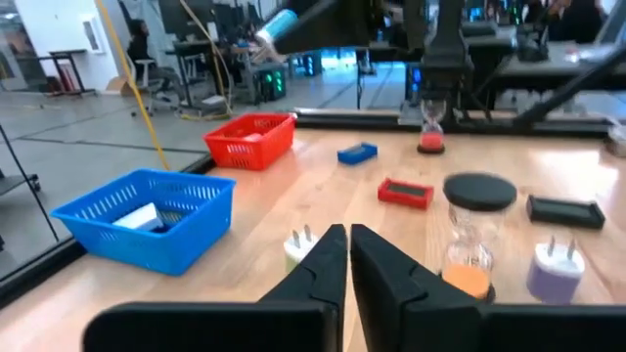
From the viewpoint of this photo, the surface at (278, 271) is 30.0 cm away.
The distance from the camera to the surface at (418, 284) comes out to 6.5 cm.
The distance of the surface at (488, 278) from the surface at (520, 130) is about 43.9 cm.
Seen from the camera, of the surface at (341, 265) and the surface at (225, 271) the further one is the surface at (225, 271).
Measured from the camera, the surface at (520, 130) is 57.2 cm away.
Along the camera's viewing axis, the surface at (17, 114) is 457.0 cm out.
